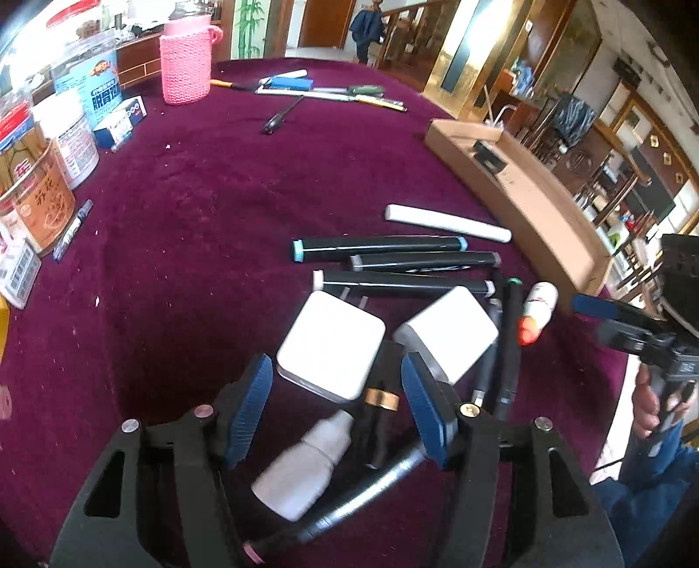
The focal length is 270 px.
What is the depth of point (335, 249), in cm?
18.2
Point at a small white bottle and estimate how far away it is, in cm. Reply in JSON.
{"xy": [301, 472], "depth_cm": 10.4}
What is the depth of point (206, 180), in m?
0.21
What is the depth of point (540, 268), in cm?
23.6
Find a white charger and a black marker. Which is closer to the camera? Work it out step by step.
White charger: at (332, 345), depth ≈ 13.7 cm
Black marker: at (372, 489), depth ≈ 10.8 cm
Compare the depths: 10.8 < 13.7
Answer: black marker
